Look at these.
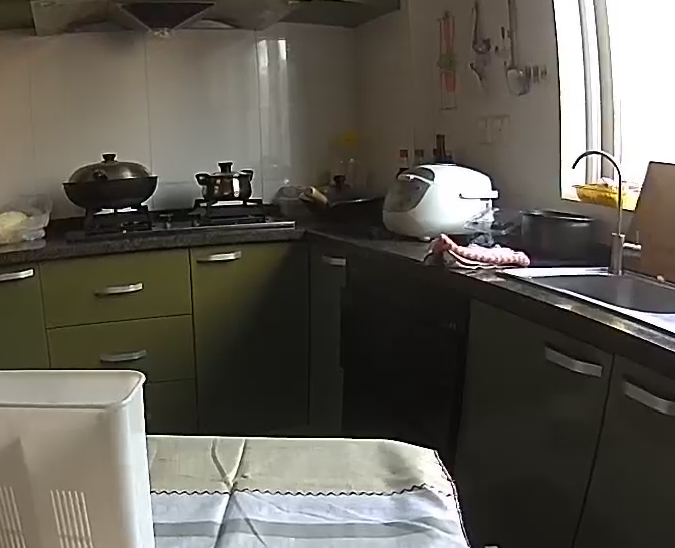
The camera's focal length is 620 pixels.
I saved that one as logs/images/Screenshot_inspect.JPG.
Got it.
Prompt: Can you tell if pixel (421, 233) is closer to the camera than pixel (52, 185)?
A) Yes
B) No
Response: A

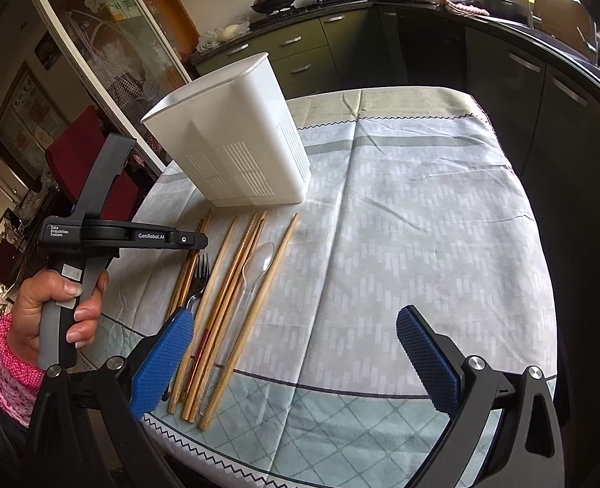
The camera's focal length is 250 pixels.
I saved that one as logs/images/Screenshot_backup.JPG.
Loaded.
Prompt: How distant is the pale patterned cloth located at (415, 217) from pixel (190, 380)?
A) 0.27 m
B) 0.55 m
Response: A

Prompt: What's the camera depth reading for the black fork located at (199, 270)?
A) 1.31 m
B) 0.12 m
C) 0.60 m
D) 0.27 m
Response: D

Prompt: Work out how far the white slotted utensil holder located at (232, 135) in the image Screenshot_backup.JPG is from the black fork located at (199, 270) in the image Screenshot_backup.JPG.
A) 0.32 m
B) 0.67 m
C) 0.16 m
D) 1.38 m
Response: C

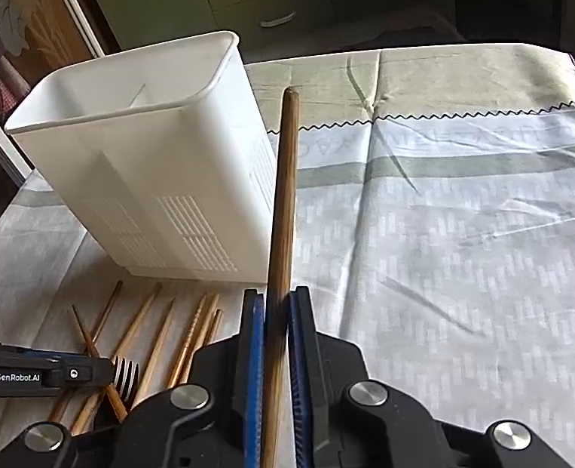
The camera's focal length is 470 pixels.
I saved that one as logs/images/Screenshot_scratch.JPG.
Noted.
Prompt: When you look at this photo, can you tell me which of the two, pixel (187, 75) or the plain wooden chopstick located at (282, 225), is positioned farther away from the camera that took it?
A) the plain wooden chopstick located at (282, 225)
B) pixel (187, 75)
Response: B

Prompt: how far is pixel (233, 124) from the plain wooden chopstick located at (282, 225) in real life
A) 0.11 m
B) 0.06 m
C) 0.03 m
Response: A

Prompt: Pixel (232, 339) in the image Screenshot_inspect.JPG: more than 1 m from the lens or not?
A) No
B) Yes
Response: B

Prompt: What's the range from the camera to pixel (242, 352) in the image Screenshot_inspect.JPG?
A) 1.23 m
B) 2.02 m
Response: B

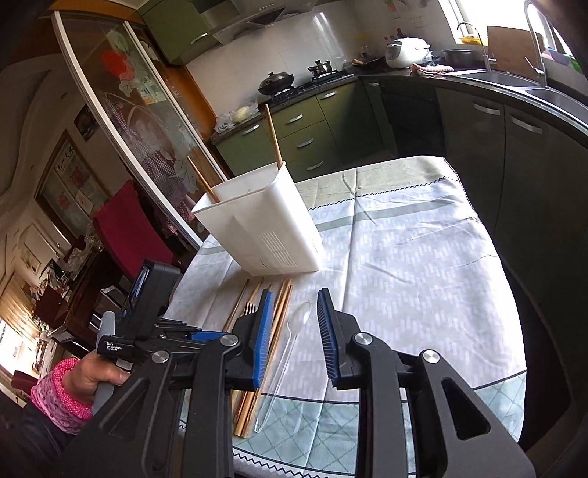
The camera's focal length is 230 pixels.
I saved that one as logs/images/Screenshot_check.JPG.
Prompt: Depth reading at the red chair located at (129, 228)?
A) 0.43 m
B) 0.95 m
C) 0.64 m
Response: B

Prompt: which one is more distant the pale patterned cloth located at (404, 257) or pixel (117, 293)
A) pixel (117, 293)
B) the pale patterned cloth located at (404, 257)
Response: A

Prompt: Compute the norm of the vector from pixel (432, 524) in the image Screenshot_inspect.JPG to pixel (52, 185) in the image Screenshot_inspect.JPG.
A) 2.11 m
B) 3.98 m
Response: A

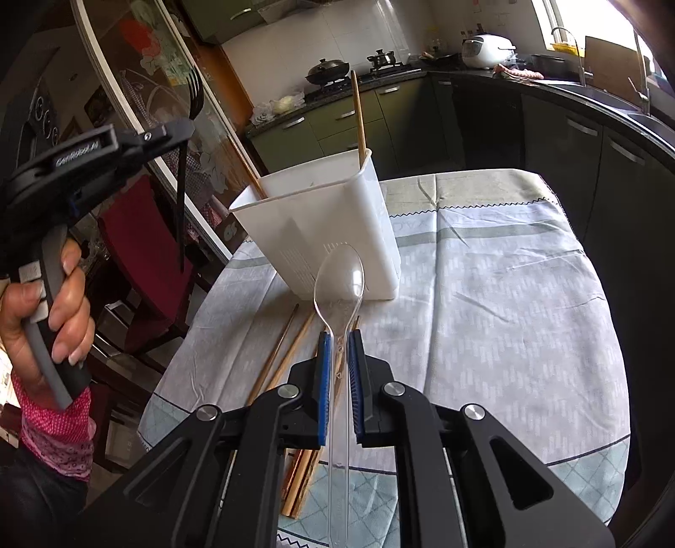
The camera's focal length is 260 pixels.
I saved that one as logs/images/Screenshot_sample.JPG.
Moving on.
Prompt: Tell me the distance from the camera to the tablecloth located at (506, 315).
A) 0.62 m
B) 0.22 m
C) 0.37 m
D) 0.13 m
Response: B

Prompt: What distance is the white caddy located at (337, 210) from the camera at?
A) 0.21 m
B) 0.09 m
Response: A

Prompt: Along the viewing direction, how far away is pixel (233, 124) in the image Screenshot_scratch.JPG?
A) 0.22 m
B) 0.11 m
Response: A

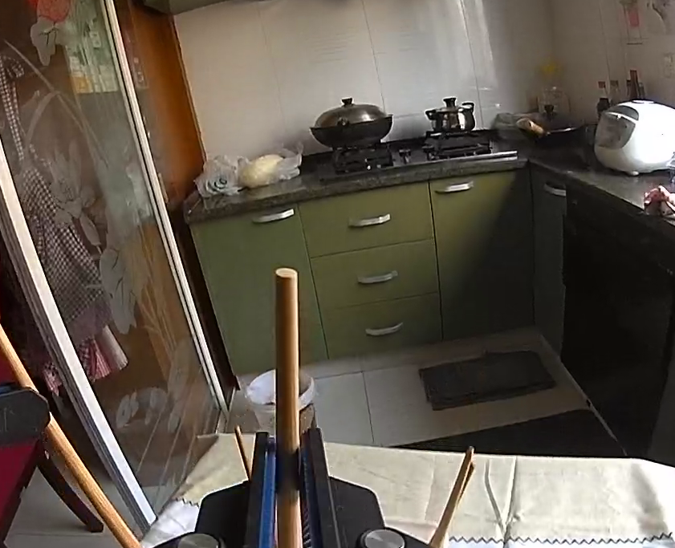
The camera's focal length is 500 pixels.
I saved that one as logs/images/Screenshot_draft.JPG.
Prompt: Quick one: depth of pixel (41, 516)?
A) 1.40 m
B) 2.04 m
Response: A

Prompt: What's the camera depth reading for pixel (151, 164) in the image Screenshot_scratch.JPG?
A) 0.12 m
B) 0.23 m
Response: B

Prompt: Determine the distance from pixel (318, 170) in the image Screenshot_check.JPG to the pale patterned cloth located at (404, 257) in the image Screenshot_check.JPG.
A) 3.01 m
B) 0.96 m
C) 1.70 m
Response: C

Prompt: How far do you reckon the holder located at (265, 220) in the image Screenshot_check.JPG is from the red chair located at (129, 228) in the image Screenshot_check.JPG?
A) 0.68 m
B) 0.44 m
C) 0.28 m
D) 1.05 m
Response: D

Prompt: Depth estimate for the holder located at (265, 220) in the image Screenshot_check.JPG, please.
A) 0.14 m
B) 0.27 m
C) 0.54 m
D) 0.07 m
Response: B

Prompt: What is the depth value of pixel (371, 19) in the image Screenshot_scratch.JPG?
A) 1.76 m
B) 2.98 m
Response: A

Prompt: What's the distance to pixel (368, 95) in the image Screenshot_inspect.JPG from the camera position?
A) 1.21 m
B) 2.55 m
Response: B

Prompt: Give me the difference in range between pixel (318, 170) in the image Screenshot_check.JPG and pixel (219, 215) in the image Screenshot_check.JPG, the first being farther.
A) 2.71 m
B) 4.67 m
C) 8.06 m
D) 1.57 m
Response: D

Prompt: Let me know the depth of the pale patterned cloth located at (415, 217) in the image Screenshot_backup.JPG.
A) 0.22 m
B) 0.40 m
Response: A

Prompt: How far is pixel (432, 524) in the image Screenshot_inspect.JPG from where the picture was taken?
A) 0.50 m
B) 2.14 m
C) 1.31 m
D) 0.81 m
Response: A

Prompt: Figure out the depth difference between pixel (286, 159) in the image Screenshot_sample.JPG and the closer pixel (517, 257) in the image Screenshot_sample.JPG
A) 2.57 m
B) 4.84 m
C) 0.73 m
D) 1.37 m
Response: D

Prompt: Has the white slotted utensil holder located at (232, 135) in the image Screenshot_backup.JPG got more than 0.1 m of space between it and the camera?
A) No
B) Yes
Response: B

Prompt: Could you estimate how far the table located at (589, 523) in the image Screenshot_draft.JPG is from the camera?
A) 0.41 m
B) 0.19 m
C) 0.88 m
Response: A

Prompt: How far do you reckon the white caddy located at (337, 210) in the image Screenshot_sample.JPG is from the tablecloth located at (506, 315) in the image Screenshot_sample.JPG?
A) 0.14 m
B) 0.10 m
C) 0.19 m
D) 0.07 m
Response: C

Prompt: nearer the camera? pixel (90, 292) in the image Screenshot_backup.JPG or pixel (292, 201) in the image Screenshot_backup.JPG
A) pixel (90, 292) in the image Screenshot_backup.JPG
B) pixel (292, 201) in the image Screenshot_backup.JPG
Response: A

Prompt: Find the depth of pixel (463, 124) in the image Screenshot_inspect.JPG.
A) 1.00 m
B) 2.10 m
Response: B

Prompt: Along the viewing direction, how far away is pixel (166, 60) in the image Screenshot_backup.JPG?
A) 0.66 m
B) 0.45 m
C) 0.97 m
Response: C

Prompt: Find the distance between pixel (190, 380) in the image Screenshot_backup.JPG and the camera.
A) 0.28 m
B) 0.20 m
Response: B

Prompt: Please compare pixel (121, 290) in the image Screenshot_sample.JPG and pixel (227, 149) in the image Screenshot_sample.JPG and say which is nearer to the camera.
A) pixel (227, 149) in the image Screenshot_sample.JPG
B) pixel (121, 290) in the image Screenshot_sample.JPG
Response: A

